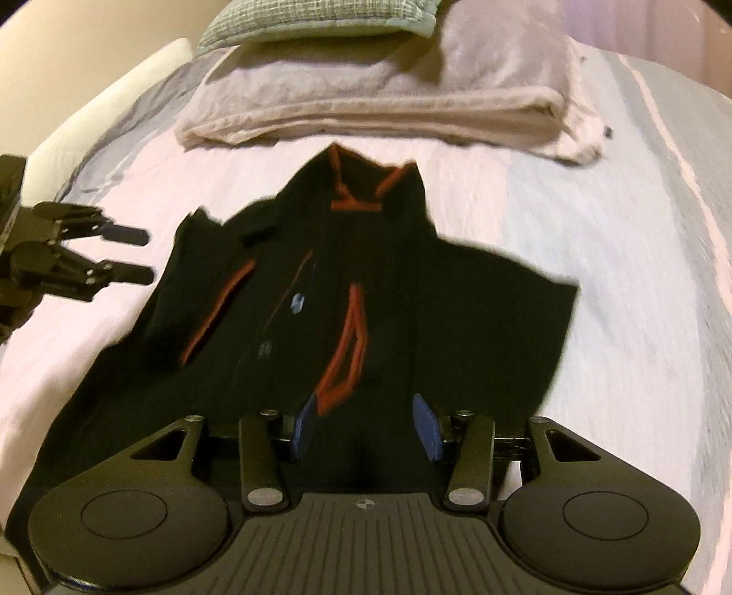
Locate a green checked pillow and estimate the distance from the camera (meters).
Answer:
(320, 18), 0.352 meters

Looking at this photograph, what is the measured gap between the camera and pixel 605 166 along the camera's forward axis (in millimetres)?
317

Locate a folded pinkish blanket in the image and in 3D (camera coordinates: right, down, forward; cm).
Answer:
(375,100), at (2.4, -28.1, 40.7)

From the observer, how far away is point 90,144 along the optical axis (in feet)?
2.640

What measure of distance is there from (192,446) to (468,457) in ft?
0.210

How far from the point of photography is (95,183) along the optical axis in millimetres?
735

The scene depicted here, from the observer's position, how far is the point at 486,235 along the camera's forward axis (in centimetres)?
31.3

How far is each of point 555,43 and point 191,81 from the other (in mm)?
1116

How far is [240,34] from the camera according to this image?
41.0 centimetres

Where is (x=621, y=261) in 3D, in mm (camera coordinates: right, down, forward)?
(247, -44, 252)

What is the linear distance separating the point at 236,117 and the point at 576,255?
564 millimetres

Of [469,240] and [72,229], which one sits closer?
[72,229]

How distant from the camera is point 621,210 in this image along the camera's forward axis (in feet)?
0.922

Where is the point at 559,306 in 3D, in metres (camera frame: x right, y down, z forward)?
(0.163, -0.001, 0.244)

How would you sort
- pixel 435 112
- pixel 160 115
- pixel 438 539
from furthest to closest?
pixel 160 115 → pixel 435 112 → pixel 438 539

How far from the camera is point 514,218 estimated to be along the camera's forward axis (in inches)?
12.37

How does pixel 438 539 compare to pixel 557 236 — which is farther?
pixel 557 236

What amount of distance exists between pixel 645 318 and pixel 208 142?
0.767 m

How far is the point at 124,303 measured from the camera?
1.334 feet
